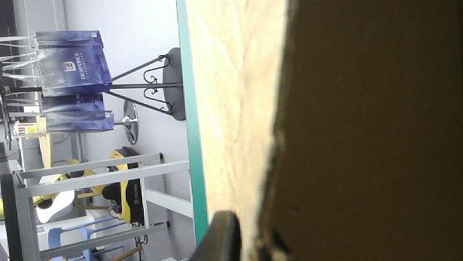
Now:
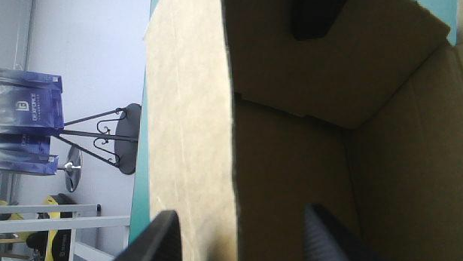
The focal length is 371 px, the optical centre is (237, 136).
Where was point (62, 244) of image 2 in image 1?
[135, 193]
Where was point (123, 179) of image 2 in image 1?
[177, 125]
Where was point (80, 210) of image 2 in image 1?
[144, 160]
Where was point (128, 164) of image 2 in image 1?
[180, 111]
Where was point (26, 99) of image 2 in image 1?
[71, 59]
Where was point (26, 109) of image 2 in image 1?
[73, 68]
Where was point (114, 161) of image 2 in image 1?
[166, 109]
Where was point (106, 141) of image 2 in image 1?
[155, 90]
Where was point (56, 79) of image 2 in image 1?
[94, 35]
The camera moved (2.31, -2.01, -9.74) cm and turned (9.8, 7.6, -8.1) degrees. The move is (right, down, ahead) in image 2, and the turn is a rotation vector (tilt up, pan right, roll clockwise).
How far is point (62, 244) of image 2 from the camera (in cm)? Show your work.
Match in image 1: (135, 193)
Lens distortion: small
With the camera's turn undone = (135, 193) rotated by (-9.8, -7.6, 8.1) degrees = (62, 245)
Shift in y = 245 - 244 = 1 px, too small to triangulate
Estimated depth ≈ 358.6 cm
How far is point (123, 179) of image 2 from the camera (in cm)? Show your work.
Match in image 1: (177, 125)
Lens distortion: small
With the camera's turn undone = (177, 125) rotated by (-9.8, -7.6, 8.1) degrees = (122, 177)
Shift in y = 177 - 179 = -2 px, too small to triangulate
Estimated depth ≈ 337.1 cm
